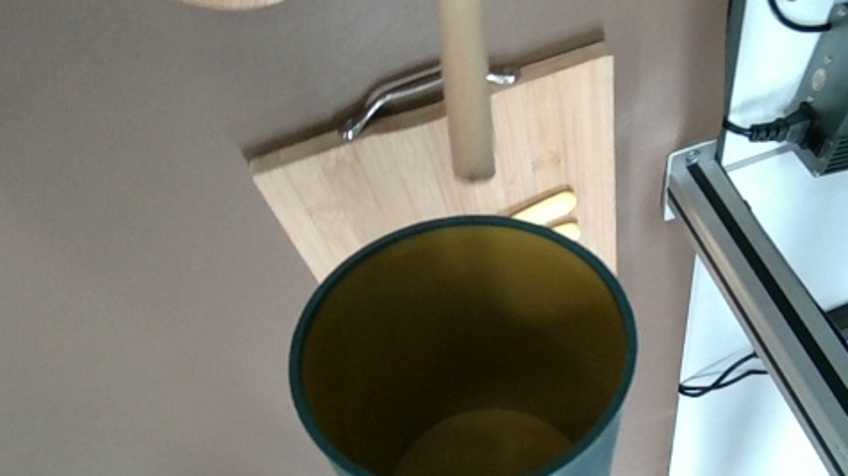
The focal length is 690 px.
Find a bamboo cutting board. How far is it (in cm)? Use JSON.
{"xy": [338, 193], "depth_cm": 45.7}
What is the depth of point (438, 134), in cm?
44.1
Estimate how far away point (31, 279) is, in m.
0.456
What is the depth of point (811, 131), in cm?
54.1
